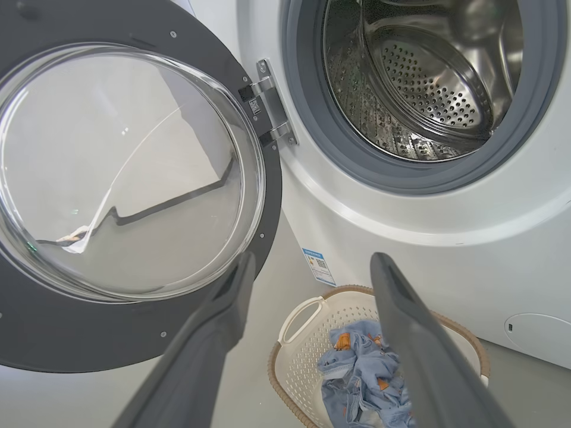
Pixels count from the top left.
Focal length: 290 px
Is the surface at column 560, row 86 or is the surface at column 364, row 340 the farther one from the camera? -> The surface at column 364, row 340.
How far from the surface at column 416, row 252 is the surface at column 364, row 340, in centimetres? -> 15.8 centimeters.
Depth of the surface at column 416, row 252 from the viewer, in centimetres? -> 41.4 centimeters.
